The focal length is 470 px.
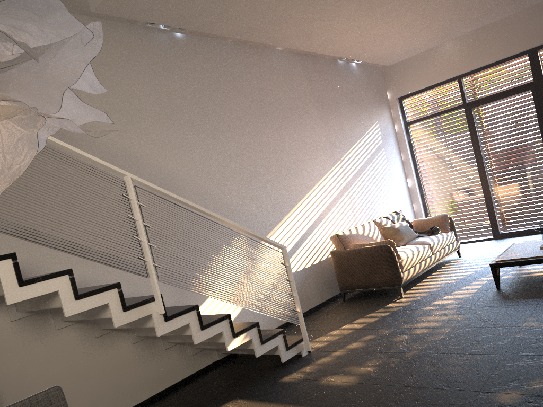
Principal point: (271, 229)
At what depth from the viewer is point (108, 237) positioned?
3.08 meters

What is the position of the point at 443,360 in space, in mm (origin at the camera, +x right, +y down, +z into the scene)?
(1305, 996, 3573)

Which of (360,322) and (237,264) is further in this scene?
(360,322)

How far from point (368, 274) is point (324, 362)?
2.00 meters

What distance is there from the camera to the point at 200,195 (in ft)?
16.4

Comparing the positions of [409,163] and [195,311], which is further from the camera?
[409,163]

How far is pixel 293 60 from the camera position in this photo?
6.68 m

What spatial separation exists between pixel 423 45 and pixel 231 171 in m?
4.28

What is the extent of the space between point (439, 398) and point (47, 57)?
2.94 metres

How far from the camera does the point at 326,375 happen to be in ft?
12.6

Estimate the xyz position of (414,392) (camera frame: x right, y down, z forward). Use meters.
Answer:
(0.96, 1.10, 3.15)

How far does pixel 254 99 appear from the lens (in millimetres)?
5901

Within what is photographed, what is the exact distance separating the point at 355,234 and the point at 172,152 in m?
2.82

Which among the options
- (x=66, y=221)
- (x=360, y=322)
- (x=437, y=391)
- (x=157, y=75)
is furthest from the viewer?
(x=360, y=322)

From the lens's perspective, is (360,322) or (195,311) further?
(360,322)

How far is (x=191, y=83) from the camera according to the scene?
5.14 metres

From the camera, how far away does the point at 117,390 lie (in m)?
3.96

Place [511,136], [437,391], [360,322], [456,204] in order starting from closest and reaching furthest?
1. [437,391]
2. [360,322]
3. [511,136]
4. [456,204]

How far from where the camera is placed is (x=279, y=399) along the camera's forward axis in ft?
11.8

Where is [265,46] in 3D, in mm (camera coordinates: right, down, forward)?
(-74, -2423, 6216)

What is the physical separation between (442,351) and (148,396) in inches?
100

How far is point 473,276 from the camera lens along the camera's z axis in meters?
5.92

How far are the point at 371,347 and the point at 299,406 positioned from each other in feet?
3.72
